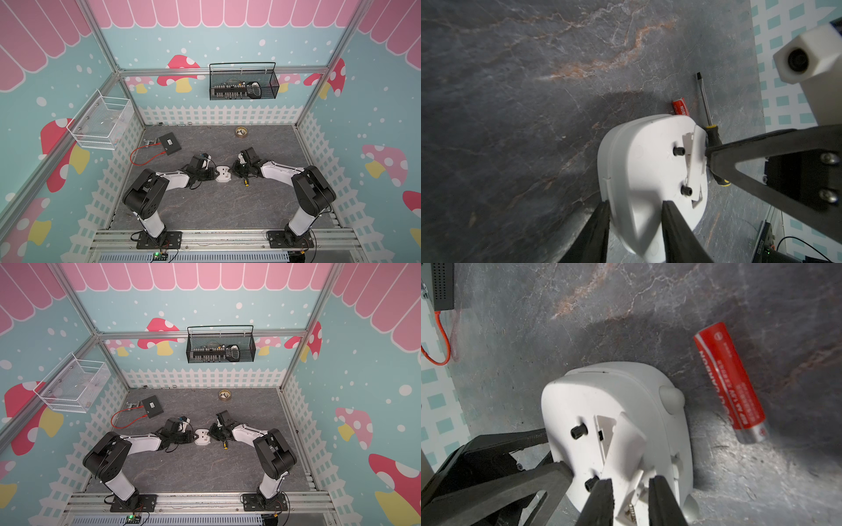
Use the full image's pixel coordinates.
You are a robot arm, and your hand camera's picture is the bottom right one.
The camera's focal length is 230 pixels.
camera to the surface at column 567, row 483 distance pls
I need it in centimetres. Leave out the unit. 15.0
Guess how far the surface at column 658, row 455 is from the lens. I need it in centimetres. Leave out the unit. 11.0
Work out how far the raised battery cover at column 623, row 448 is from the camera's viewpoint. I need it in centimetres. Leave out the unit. 10.8
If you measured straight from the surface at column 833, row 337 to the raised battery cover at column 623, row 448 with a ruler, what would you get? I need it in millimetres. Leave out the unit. 90
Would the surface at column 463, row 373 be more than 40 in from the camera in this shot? no
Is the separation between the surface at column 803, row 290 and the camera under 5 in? yes
